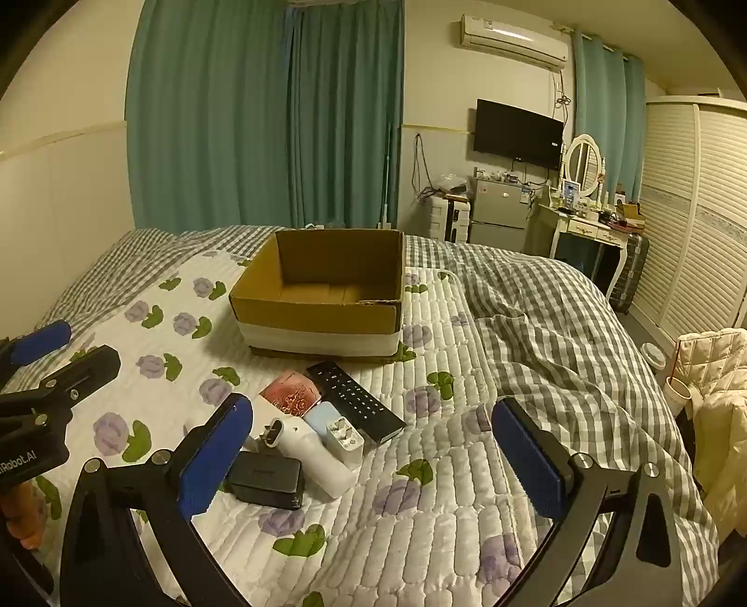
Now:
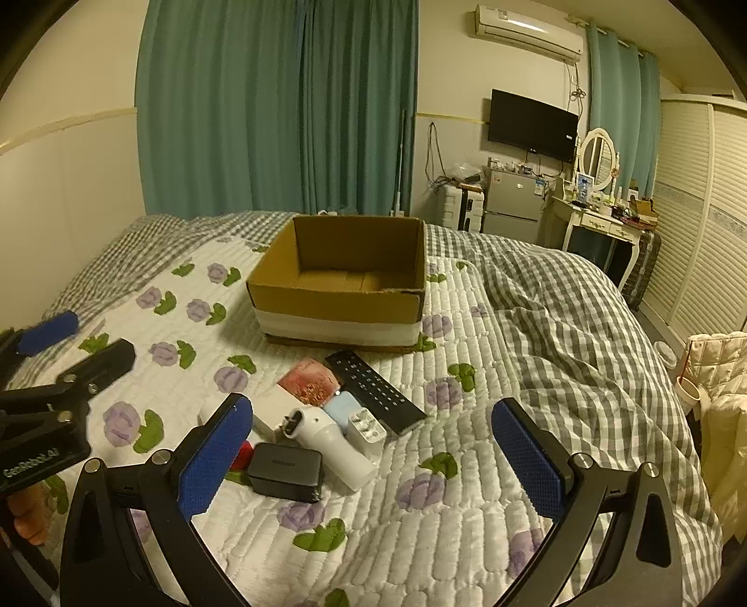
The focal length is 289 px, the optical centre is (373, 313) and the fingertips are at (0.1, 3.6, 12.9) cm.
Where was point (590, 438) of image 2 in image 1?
[569, 441]
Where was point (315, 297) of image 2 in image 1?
[297, 309]
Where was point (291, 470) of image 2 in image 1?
[271, 478]
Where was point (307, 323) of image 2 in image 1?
[290, 335]
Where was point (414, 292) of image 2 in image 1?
[390, 303]
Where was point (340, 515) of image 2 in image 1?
[320, 521]
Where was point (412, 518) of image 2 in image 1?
[387, 522]
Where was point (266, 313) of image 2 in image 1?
[249, 325]
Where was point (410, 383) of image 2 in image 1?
[390, 392]
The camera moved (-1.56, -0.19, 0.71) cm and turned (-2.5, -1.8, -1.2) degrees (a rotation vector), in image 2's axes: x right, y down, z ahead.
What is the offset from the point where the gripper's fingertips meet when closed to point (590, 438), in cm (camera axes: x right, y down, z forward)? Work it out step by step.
Match in image 1: (569, 441)
Lens distortion: too large to triangulate
Depth by eye ≈ 17.5 cm
Right of the camera ≈ 18.4 cm
Down from the camera ≈ 10.6 cm
From the fingertips = (right, down, depth) - fingertips = (18.4, 10.6, 17.5) - (0.1, 3.6, 12.9) = (18.3, 7.0, 4.6) cm
Between the fingers? no
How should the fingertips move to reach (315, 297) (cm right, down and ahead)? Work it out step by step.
Match in image 1: (297, 309)
Lens distortion: too large to triangulate
Depth by eye ≈ 32.3 cm
Right of the camera = (x - centre x) * depth / focal length = (315 - 373) * 32.3 / 289 = -6.5 cm
Down from the camera = (y - centre y) * depth / focal length = (297 - 313) * 32.3 / 289 = -1.8 cm
From the fingertips = (right, down, depth) - fingertips = (-6.5, -1.8, 32.3) - (0.1, 3.6, 12.9) = (-6.6, -5.4, 19.4) cm
Between the fingers? no
